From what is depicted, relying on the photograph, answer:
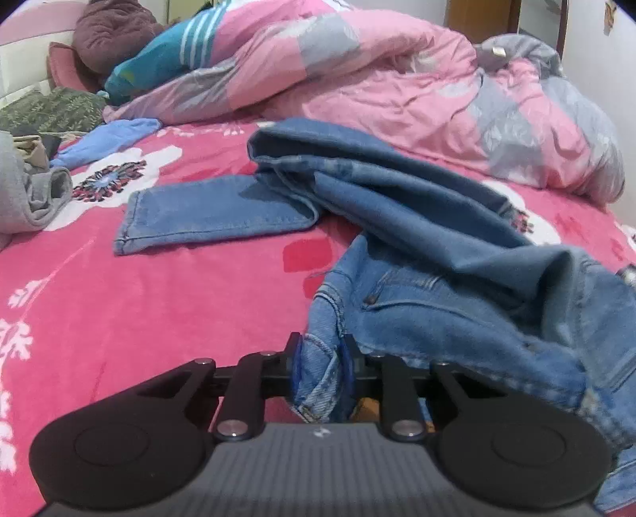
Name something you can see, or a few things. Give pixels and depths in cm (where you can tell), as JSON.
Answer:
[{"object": "grey garment", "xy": [23, 191]}, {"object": "pink flowered bedcover", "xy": [159, 302], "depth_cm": 19.8}]

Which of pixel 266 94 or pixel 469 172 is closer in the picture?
pixel 469 172

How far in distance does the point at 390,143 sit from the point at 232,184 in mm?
320

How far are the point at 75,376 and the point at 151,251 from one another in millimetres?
135

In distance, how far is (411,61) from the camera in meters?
0.605

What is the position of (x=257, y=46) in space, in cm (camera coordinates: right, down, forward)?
(-12.9, -46.6, 47.2)

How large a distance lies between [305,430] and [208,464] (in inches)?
0.93

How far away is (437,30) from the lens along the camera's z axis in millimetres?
583

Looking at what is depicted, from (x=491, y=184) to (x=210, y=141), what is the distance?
50.8 cm

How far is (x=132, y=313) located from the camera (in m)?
0.186

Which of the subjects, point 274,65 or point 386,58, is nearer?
point 274,65

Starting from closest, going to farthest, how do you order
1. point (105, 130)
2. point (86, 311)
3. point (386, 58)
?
point (86, 311) < point (105, 130) < point (386, 58)

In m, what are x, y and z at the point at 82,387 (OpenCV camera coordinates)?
(-0.151, 0.072, 0.133)

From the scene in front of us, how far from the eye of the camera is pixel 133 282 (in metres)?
0.209

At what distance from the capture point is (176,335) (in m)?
0.179

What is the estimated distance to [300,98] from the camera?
1.847 ft

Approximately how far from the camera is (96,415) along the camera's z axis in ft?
0.175

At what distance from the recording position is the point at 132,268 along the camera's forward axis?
0.221m
